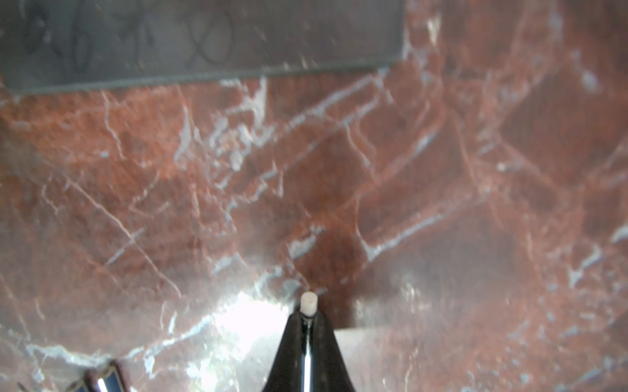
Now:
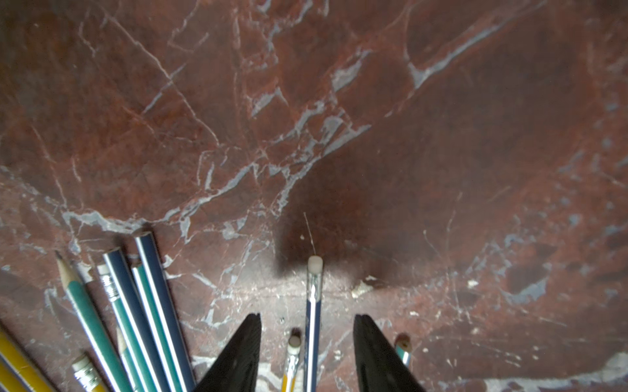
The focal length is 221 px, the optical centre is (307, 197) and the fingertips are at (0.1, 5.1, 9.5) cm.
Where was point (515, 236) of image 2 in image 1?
[470, 389]
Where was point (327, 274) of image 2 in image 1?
out of view
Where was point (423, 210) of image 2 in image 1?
[381, 362]
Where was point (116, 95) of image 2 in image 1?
[79, 248]
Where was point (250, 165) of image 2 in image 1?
[212, 315]
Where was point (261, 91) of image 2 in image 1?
[221, 254]
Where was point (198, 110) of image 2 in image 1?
[160, 266]
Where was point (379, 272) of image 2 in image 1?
out of view
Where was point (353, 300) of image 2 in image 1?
out of view
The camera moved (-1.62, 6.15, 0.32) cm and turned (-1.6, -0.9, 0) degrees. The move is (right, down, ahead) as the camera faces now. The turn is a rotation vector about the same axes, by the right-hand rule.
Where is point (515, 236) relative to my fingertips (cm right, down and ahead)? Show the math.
Same point in image 1: (470, 389)
Lens distortion: small
With the camera's turn undone = (470, 389) rotated by (1.6, 0.9, 0) degrees = (471, 381)
Shift in y = 381 - 236 = 145 px
Pixels from centre = 381 - 197 = 184 px
Depth = (focal length * move down - pixels from centre * move ahead) / shift = (221 * 6.15 - 184 * 0.32) / 145 = (1359.15 - 58.88) / 145 = 1300.27 / 145 = 9.0 cm
Right of the camera = (x - centre x) * depth / focal length = (515 - 307) * 9.0 / 221 = 8.5 cm
Down from the camera = (y - centre y) * depth / focal length = (236 - 197) * 9.0 / 221 = 1.6 cm
From the fingertips = (right, down, depth) - fingertips = (8.5, 1.6, 9.0) - (0.1, 5.1, 9.5) = (8.4, -3.5, -0.5) cm
Between the fingers? no
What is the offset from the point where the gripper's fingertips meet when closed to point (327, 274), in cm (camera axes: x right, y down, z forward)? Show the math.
Same point in image 1: out of view, so can't triangulate
Depth: about 11.0 cm
Right of the camera: about 1.0 cm
Down from the camera: about 3.6 cm
From the fingertips = (right, down, depth) - fingertips = (1.0, 3.6, 11.0) - (0.1, 5.1, 9.5) = (0.9, -1.5, 1.5) cm
Between the fingers? no
